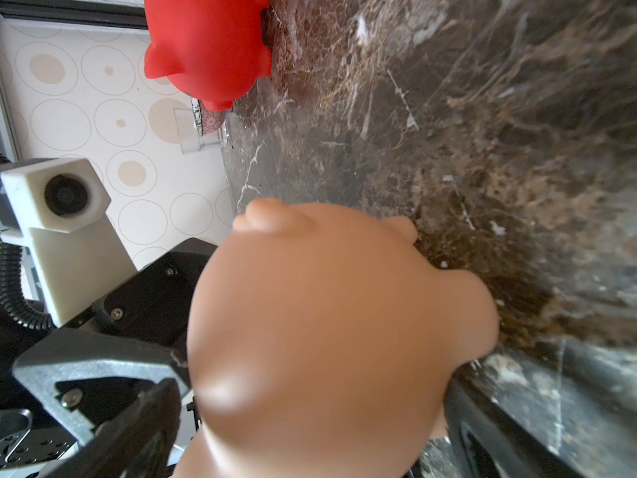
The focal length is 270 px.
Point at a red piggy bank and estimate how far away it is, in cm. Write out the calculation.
Location: (207, 48)
Opposite edges: (145, 55), (270, 55)
Size in pixels = 270 - 145 = 125 px
Physical size ≈ 10.9 cm
Distance from the camera = focal length × physical size / size in pixels = 270 × 10.9 / 125 = 23.5 cm
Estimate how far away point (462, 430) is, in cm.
8.4
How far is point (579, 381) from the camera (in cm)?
8.5
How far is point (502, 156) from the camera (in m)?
0.093
